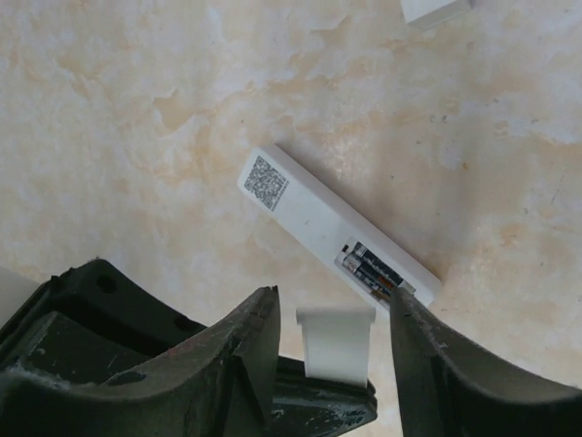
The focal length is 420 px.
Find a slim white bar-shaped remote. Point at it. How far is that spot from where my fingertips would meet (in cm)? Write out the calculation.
Where the fingertips would meet: pixel (332, 294), depth ≈ 14.9 cm
Slim white bar-shaped remote: pixel (310, 211), depth ≈ 26.5 cm
Forward = object depth - fingertip depth = 26.5 - 14.9 = 11.6 cm
Right of the fingertips ≈ -1.7 cm
Down from the fingertips ≈ -3.6 cm
Straight-line distance = sqrt(forward^2 + right^2 + down^2) = sqrt(11.6^2 + (-1.7)^2 + (-3.6)^2) = 12.3 cm
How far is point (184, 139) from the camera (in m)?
0.33
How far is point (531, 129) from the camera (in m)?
0.22
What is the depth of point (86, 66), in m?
0.36
